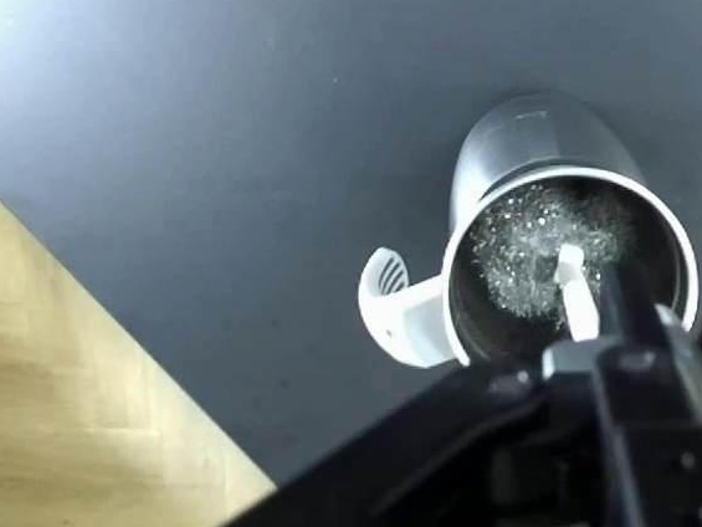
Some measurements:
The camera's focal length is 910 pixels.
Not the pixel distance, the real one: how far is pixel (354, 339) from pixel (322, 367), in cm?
About 2.7 centimetres.
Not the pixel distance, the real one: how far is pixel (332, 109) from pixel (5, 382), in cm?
About 109.2 centimetres.
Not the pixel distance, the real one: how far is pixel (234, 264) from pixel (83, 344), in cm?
About 93.4 centimetres.
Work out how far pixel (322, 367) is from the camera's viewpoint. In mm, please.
About 565 millimetres.
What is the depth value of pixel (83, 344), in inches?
About 56.3 inches.
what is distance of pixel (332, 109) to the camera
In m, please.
About 0.523 metres.
